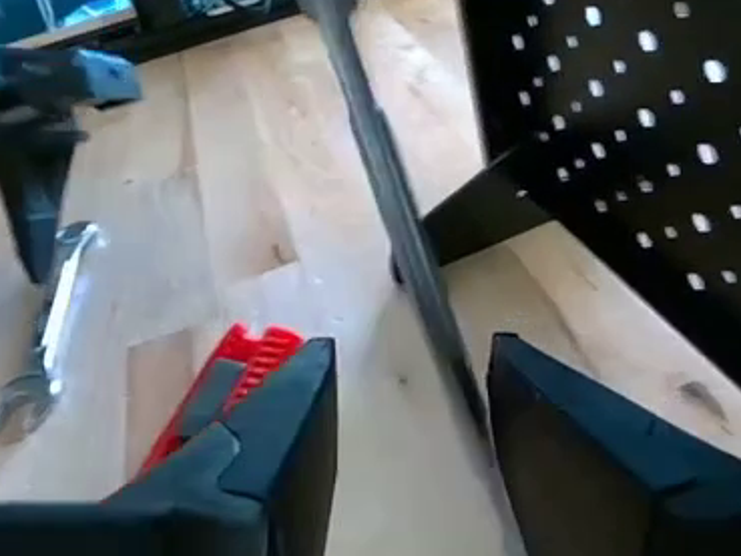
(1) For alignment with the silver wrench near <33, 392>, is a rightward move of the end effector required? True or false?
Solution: False.
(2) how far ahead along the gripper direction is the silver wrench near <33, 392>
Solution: 5.9 inches ahead.
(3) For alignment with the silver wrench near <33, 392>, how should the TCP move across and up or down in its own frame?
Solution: The gripper should go 6.0 inches to the left and 4.1 inches down.
